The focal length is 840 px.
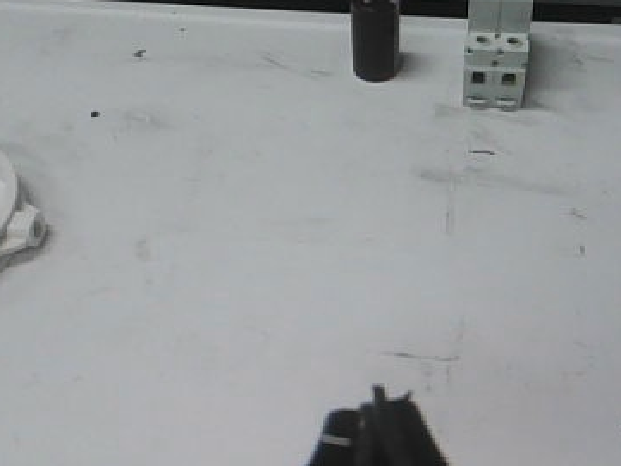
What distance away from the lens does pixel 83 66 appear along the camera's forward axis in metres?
0.557

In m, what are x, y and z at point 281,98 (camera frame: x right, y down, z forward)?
(-0.018, -0.082, 0.521)

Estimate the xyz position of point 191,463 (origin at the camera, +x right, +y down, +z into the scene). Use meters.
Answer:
(-0.049, 0.096, 0.356)

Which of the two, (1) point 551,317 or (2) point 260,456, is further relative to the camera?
(1) point 551,317

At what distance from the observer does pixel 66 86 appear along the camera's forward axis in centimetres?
54.4

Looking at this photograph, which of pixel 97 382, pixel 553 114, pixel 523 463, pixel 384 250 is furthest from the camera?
pixel 553 114

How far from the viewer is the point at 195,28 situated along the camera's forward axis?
0.580 metres

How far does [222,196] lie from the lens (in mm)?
466

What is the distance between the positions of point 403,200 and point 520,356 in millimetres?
115

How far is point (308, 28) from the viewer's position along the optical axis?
571 millimetres

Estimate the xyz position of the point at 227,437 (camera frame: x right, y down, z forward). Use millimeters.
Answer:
(-35, 87, 363)

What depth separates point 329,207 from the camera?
0.455 metres

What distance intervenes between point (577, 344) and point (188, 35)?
33.4 centimetres

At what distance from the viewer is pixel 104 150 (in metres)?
0.500

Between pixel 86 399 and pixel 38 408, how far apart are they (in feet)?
0.068

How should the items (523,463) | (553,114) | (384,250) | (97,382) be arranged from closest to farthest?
(523,463) → (97,382) → (384,250) → (553,114)

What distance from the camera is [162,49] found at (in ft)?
1.853

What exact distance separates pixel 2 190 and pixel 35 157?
0.094 ft

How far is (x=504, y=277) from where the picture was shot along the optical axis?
16.19 inches

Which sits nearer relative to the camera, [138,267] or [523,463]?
[523,463]

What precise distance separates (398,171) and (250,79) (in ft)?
0.410

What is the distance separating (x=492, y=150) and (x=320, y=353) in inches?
6.55

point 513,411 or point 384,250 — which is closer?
point 513,411
